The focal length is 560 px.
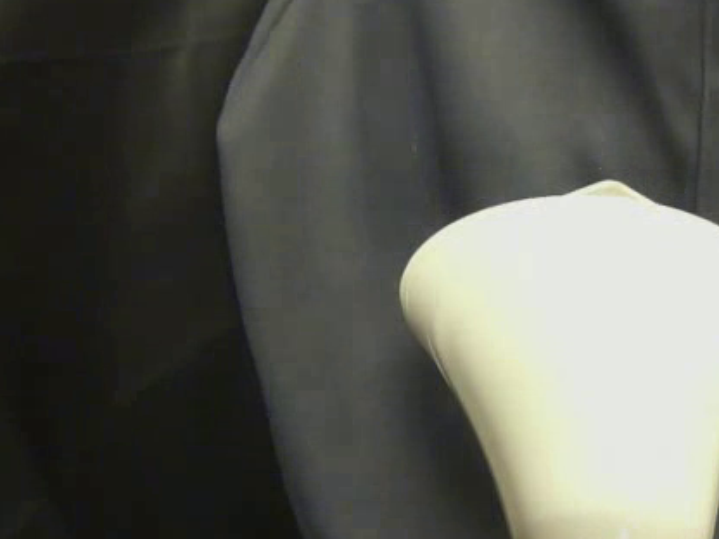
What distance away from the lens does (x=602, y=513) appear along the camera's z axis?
93 millimetres

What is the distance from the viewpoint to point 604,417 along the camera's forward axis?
102 mm

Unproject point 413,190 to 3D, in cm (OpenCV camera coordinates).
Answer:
(1.9, -3.4, 21.3)

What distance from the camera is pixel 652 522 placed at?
89 mm

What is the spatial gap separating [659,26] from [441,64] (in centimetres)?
7.9

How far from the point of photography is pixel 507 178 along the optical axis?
0.186 m

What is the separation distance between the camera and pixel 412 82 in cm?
20.7

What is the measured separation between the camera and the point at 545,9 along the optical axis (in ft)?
0.583

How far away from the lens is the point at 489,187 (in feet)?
0.622

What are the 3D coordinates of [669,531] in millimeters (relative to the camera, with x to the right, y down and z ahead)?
(59, 61, 88)

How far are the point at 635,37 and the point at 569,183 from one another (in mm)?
66

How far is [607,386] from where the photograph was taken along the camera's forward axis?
0.105m

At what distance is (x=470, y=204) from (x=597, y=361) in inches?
3.97

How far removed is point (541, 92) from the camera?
0.180 m

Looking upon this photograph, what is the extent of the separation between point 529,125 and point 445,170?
3.6cm

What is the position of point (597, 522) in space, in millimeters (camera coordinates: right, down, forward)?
(44, 58, 93)
